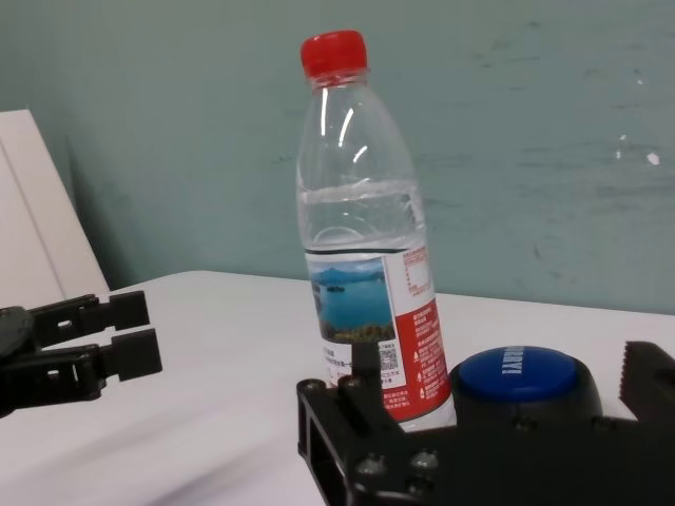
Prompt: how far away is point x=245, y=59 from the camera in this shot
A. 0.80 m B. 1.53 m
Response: A

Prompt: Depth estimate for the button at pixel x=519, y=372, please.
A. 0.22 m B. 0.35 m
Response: B

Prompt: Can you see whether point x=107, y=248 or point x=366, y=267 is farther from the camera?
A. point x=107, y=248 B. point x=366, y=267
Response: A

